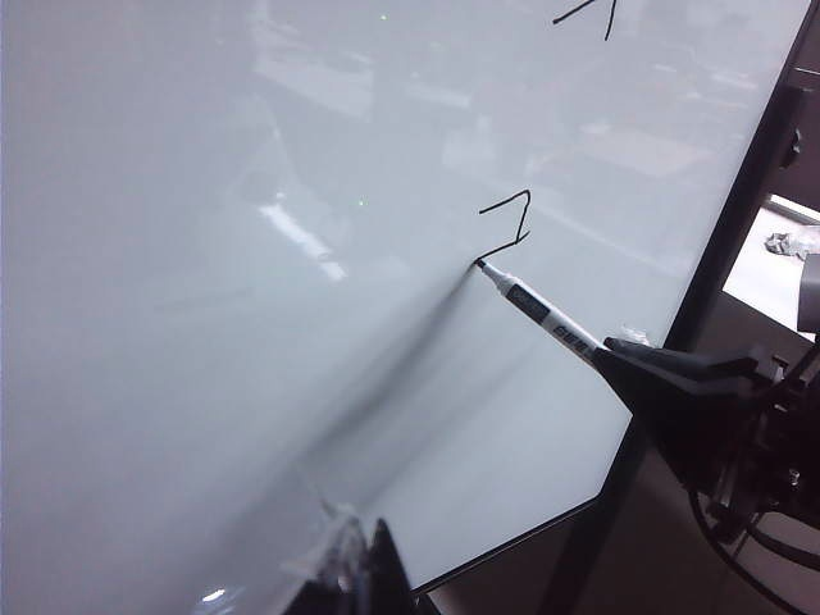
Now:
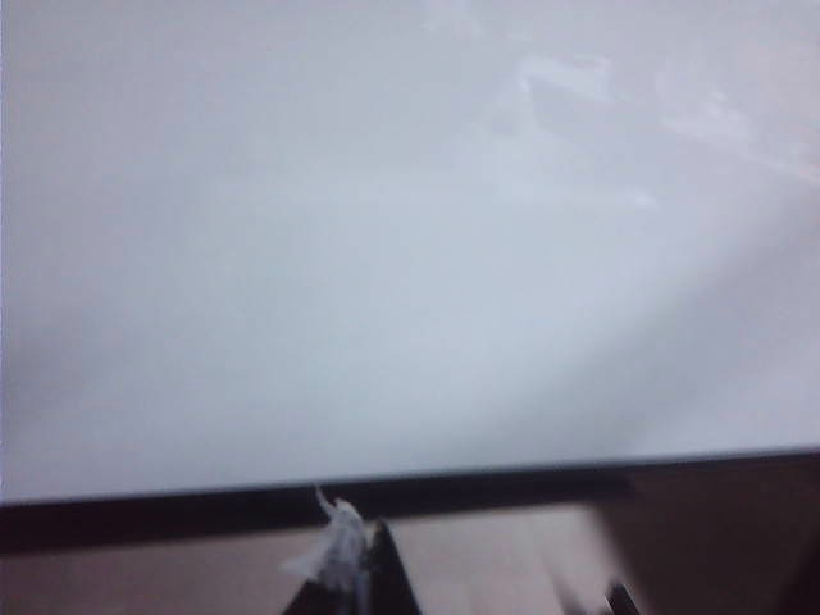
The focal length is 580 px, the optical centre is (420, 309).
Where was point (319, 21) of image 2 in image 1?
out of view
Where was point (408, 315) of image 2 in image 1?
out of view
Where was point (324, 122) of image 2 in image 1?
out of view
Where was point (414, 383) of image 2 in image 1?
out of view
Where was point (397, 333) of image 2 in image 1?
out of view
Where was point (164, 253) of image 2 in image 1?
out of view
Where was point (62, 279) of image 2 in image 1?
out of view
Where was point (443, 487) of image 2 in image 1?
out of view
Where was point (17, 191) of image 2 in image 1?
out of view
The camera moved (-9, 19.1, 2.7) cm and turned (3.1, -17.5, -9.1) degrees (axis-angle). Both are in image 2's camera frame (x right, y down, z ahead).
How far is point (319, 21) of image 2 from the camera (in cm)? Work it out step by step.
Match in image 1: out of view, so can't triangulate
Depth by eye ≈ 27.6 cm
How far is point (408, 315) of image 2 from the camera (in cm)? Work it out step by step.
Match in image 1: out of view, so can't triangulate
Depth by eye ≈ 36.6 cm
